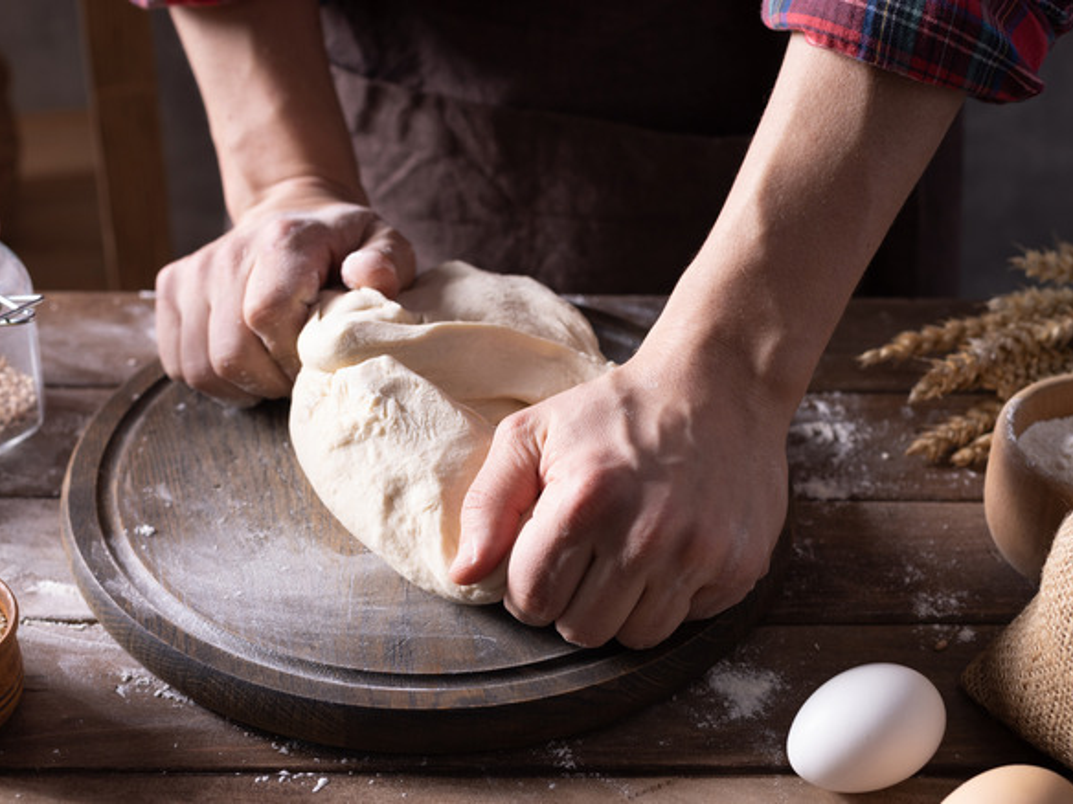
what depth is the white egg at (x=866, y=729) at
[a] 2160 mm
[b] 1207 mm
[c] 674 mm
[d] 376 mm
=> c
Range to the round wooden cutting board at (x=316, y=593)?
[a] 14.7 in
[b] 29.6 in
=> b
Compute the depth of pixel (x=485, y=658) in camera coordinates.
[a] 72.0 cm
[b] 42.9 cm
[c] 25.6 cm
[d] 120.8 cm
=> a
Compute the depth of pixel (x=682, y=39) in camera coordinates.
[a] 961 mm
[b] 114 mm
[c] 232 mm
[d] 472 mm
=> a
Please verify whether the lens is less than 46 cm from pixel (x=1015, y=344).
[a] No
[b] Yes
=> a
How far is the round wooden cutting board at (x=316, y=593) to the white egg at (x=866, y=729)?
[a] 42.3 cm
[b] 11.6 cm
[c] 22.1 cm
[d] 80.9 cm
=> c
